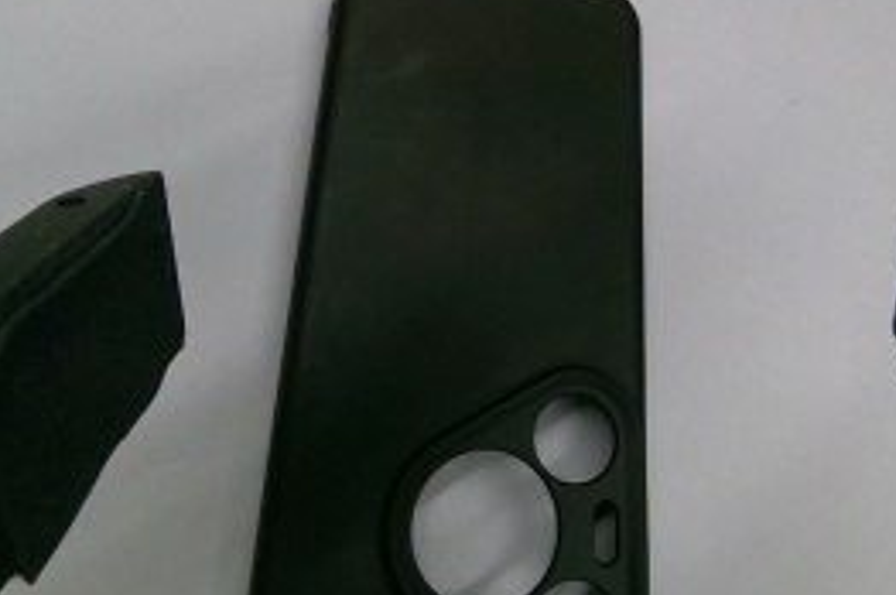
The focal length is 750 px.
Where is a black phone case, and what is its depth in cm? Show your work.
Pixel: (470, 261)
Opposite edges: (299, 276), (641, 276)
Size in pixels = 641 − 299 = 342 px
Actual size ≈ 7.6 cm
Distance = focal length × actual size ÷ size in pixels = 750 × 7.6 ÷ 342 = 16.7 cm
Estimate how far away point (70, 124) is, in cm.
16.0
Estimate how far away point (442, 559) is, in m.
0.15
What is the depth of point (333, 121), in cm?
16.5
